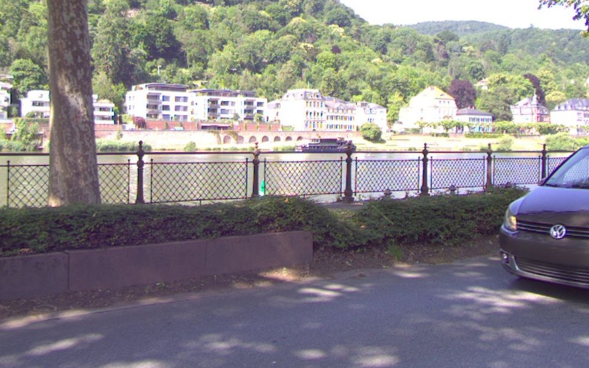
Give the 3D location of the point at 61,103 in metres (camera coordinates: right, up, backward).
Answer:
(-2.99, 0.98, -7.00)

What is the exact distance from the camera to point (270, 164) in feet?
38.8

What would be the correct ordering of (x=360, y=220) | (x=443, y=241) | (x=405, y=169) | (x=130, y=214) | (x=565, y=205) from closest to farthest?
(x=130, y=214)
(x=565, y=205)
(x=360, y=220)
(x=443, y=241)
(x=405, y=169)

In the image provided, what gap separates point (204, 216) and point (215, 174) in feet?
15.9

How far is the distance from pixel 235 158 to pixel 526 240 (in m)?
5.98

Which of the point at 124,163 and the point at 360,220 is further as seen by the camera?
the point at 124,163

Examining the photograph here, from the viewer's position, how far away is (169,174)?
409 inches

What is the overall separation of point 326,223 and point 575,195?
8.75 feet

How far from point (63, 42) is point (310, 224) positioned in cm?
384

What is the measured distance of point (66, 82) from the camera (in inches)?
275

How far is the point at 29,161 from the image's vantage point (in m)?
8.81

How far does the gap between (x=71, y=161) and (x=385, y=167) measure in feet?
28.0

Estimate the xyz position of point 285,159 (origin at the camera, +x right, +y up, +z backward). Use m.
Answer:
(-0.22, 0.48, -12.00)

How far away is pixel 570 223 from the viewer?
6.34 m

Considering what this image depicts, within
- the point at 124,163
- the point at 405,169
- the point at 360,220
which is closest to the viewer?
the point at 360,220

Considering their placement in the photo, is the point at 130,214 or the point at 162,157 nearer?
the point at 130,214

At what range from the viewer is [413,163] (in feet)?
47.3

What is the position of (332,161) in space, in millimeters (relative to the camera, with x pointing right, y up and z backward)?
(798, 496, -12768)

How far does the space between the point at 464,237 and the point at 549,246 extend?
2.47 m

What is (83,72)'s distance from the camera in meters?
7.13

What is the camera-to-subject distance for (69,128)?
7063mm

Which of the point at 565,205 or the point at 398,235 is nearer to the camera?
the point at 565,205

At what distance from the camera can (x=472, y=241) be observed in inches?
351
